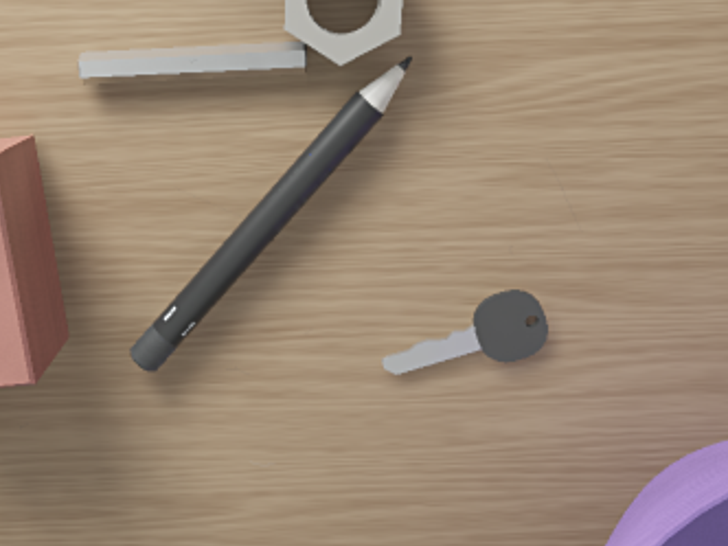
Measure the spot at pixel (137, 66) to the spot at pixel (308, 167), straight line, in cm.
5.8
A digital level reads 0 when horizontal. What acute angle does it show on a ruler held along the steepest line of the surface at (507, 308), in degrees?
1
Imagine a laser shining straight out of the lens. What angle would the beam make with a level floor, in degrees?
74
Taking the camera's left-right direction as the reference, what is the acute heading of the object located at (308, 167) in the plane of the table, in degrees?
48
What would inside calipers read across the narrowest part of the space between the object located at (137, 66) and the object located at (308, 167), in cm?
1.5
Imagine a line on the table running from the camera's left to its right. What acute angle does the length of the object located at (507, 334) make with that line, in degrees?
17
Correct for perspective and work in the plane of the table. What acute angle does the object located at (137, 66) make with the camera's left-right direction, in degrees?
2
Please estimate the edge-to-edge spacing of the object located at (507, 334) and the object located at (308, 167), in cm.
5.2
